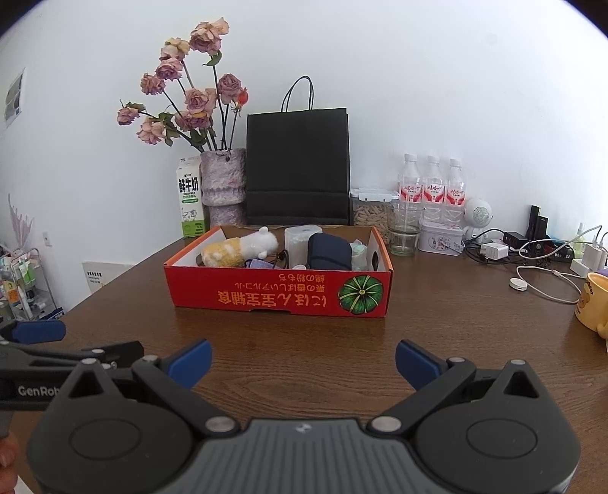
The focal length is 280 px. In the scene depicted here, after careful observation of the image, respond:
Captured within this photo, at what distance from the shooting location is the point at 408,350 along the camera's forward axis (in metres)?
0.11

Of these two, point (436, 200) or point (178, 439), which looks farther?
point (436, 200)

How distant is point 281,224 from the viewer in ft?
2.29

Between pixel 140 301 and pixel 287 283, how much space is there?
0.27 metres

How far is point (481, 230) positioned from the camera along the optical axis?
64.9 cm

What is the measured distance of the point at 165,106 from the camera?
0.73m

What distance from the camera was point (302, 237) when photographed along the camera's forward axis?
477mm

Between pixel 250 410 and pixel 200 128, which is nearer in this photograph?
pixel 250 410

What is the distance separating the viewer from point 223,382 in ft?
0.90

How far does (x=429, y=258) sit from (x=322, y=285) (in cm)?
33.8

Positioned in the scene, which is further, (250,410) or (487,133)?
(487,133)

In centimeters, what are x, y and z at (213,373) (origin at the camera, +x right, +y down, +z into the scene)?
(-10.0, 10.8, 28.7)

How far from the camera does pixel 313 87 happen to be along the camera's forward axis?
0.64 m

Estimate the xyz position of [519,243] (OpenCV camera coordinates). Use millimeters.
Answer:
(590, -87, 606)

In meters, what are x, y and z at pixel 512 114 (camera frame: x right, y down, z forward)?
(0.585, -0.451, 0.535)

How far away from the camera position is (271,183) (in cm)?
66.5

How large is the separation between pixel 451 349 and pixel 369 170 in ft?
1.79

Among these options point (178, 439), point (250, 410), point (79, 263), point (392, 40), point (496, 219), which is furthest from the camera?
point (79, 263)

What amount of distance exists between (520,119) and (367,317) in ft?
2.45

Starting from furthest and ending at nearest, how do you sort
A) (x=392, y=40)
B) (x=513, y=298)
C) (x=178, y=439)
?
(x=392, y=40) > (x=513, y=298) > (x=178, y=439)

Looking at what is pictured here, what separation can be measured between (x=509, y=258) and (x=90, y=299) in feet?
3.13

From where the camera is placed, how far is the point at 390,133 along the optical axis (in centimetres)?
65.2

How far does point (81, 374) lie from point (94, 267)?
138.3cm
